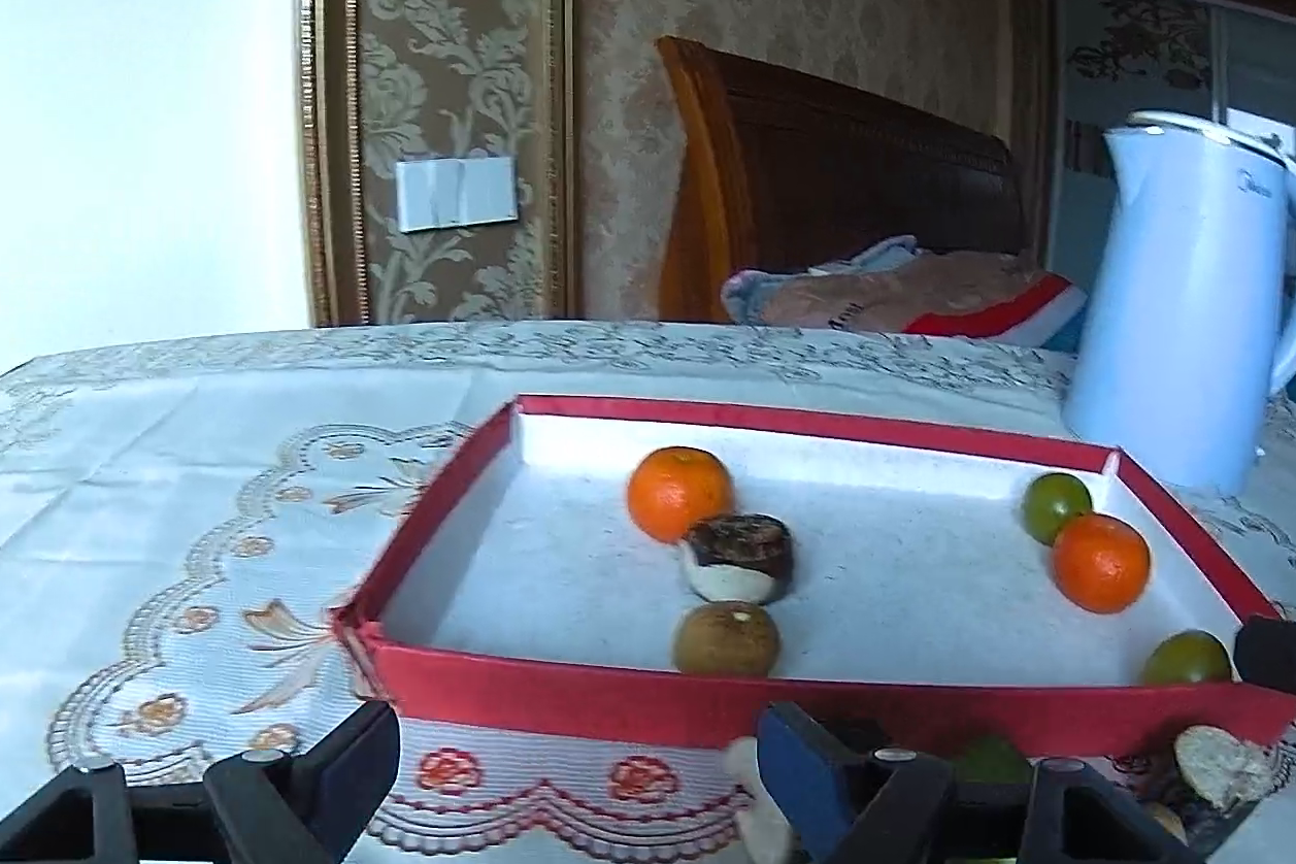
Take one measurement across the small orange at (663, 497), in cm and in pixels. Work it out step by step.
Actual span ≈ 4.2 cm
Endpoints: (631, 516), (722, 463)
Apparent span = √((722 - 631)² + (516 - 463)²) = 105 px
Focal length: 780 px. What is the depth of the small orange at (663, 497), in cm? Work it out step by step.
Distance from the camera = focal length × actual span / apparent span = 780 × 4.2 / 105 = 31.2 cm
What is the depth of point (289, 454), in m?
0.393
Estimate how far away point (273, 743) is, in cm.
20.5
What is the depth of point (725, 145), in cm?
113.3
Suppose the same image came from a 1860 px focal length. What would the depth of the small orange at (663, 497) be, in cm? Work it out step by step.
Distance from the camera = focal length × actual span / apparent span = 1860 × 4.2 / 105 = 74.4 cm
